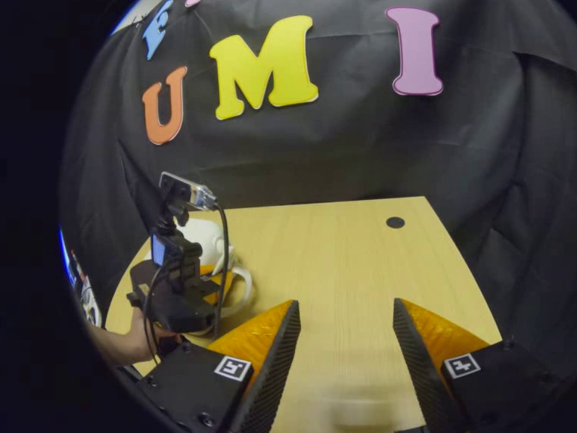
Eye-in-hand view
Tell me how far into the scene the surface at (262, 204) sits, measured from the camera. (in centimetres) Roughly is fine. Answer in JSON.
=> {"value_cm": 91}
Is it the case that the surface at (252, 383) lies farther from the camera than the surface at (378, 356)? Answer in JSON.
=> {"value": false}
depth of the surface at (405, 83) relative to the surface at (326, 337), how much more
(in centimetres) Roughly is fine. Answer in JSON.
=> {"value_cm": 15}
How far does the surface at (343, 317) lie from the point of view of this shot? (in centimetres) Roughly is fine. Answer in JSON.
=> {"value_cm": 45}
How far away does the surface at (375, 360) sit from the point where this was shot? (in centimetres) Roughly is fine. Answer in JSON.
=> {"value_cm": 35}
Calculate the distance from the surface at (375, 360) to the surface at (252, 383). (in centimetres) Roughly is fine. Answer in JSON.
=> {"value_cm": 39}
